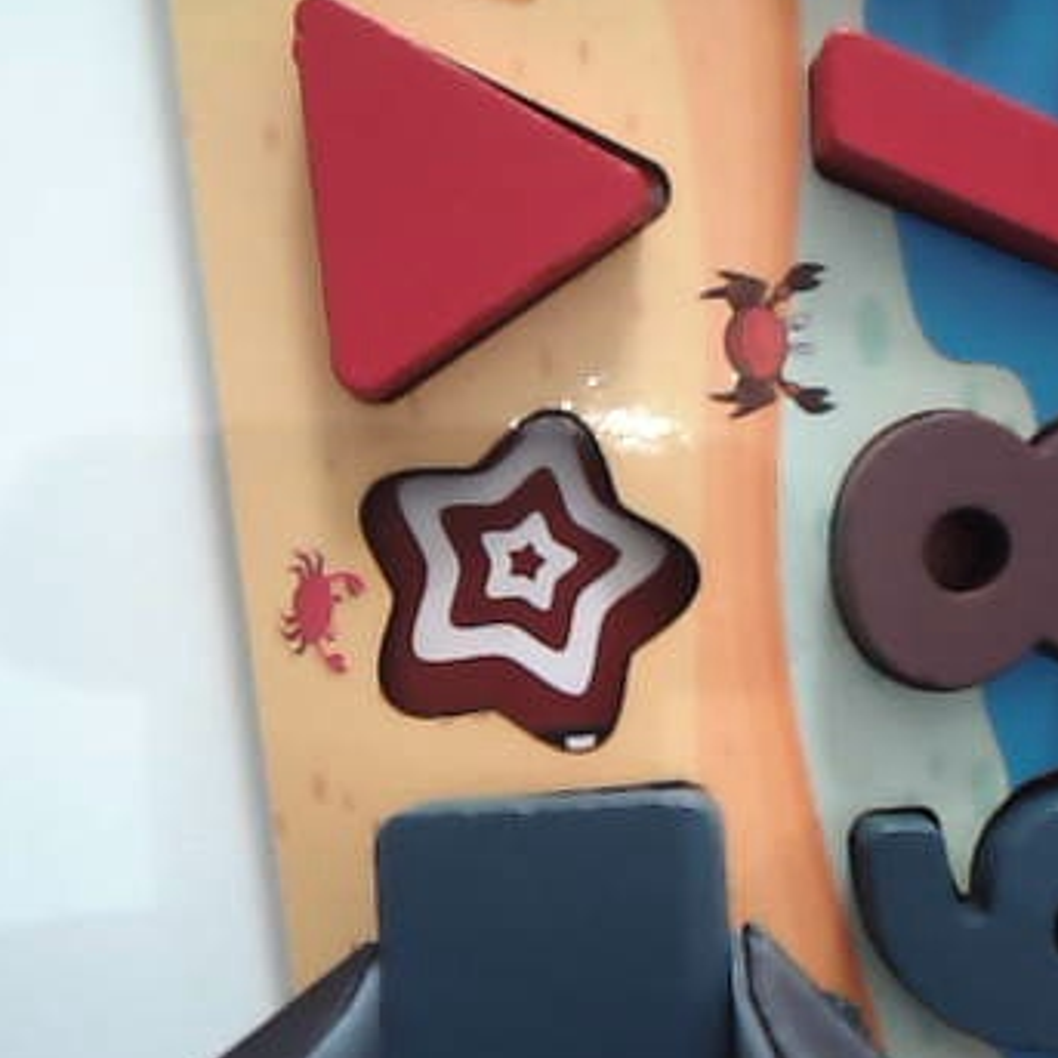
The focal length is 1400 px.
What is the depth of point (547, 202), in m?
0.127
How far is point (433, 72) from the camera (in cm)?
12.5
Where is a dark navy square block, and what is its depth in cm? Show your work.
Pixel: (553, 929)
Edge pixels: (383, 976), (728, 966)
Size in the image = √((728 - 383)² + (976 - 966)²) = 345 px
True size ≈ 3.0 cm
Distance = focal length · true size / size in the image = 1400 · 3.0 / 345 = 12.2 cm
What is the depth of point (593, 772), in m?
0.143
